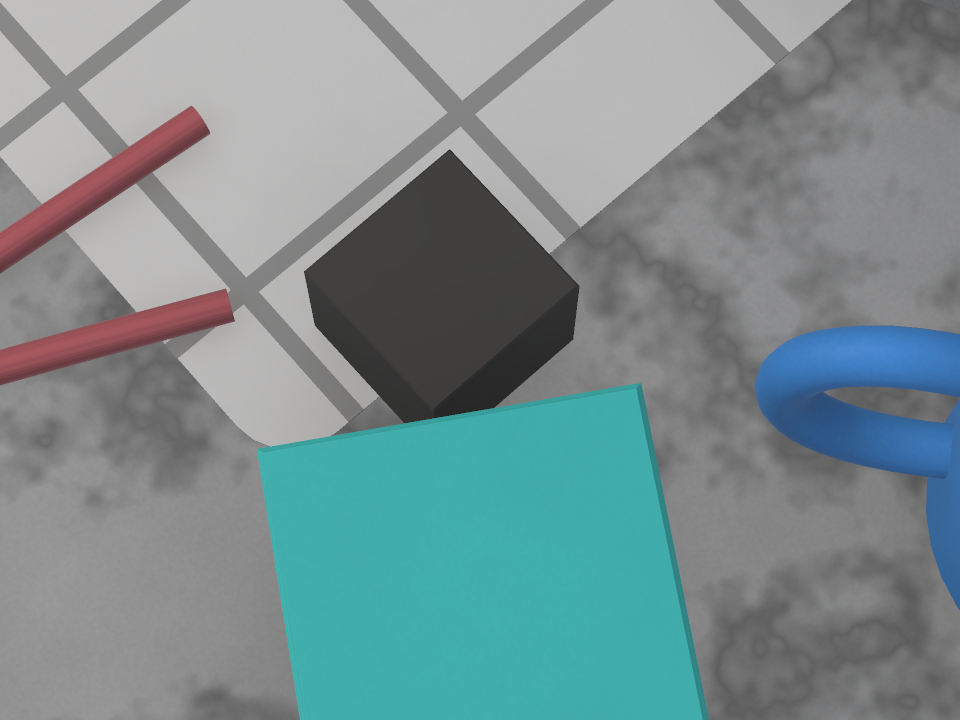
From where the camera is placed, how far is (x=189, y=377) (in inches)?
19.99

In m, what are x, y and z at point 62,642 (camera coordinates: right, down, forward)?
(-0.076, 0.051, 0.494)

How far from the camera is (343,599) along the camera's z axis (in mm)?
432

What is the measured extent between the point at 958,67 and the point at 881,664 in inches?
4.63

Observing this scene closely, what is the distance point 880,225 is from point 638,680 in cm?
12.6

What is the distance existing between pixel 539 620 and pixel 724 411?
0.292ft

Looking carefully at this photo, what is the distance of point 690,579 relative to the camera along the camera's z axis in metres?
0.497

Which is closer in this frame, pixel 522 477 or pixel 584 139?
pixel 522 477

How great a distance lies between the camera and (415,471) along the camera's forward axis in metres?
0.438

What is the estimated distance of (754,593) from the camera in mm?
497

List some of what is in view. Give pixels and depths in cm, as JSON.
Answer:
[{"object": "block", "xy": [442, 297], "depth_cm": 47.6}]

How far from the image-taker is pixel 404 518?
0.436 meters

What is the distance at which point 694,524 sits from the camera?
1.641 ft

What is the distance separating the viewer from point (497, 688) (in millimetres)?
428

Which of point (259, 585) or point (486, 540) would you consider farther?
point (259, 585)

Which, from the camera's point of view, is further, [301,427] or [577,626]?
[301,427]

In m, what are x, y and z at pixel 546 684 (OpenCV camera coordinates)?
(0.010, 0.051, 0.429)

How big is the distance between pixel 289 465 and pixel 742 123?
132 millimetres
